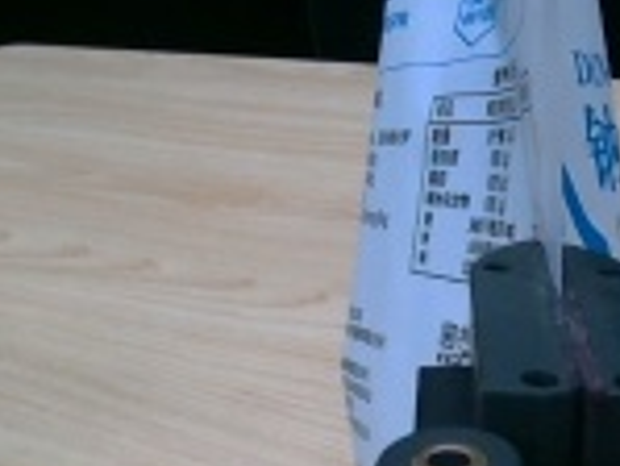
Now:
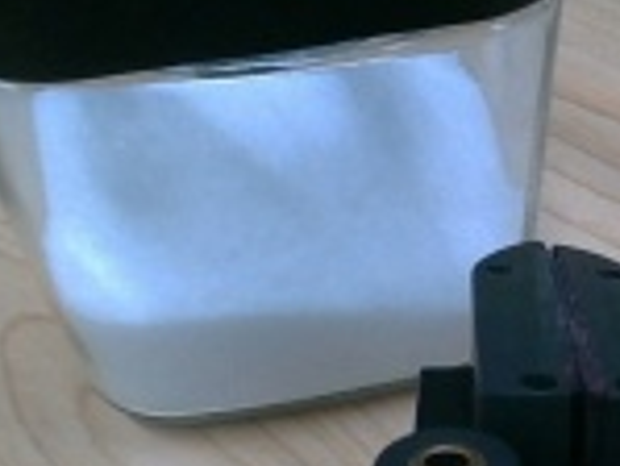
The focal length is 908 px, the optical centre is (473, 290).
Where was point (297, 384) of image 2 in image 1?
out of view
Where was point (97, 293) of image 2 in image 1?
out of view
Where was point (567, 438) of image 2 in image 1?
on the gripper
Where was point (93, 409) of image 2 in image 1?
out of view
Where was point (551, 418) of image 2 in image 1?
on the gripper
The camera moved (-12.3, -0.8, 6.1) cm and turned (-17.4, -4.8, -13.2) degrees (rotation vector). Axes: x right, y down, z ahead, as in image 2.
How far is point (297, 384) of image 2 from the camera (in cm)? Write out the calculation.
In image 1: out of view, so can't triangulate
Depth by eye ≈ 13.3 cm
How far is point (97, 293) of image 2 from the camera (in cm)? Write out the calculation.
In image 1: out of view, so can't triangulate
Depth by eye ≈ 11.7 cm
